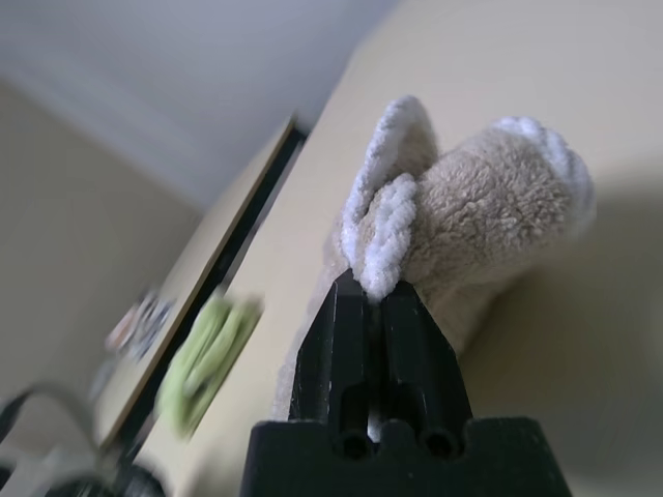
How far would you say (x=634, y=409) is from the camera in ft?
0.47

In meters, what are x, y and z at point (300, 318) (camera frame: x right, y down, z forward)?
(-0.026, 0.071, 0.425)

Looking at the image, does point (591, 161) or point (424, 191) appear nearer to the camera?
point (424, 191)

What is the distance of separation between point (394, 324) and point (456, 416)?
2.5cm

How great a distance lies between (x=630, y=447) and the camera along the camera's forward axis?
0.14m

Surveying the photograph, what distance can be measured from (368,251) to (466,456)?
0.06 m

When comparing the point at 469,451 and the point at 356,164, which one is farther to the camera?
the point at 356,164

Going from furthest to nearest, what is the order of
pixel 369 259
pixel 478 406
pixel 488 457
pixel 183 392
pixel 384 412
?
pixel 183 392
pixel 478 406
pixel 369 259
pixel 384 412
pixel 488 457

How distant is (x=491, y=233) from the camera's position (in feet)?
0.39

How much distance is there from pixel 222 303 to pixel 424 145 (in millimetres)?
442

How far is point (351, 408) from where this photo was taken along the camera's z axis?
0.08 meters

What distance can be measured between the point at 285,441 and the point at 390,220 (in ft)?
0.23

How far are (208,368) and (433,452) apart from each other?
1.533ft

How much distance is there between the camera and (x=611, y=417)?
0.15m

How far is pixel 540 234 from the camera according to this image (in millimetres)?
120

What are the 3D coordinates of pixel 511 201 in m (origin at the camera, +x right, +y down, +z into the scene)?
(0.055, -0.014, 0.120)

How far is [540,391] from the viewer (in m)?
0.17

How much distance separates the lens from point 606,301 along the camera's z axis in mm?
174

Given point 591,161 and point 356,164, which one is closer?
point 591,161

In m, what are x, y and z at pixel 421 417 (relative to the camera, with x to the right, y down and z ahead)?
(0.017, 0.029, 0.071)

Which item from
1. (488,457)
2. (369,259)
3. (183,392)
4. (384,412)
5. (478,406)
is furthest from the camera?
(183,392)

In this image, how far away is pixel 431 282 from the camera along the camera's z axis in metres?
0.12

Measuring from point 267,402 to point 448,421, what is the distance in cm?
33.5
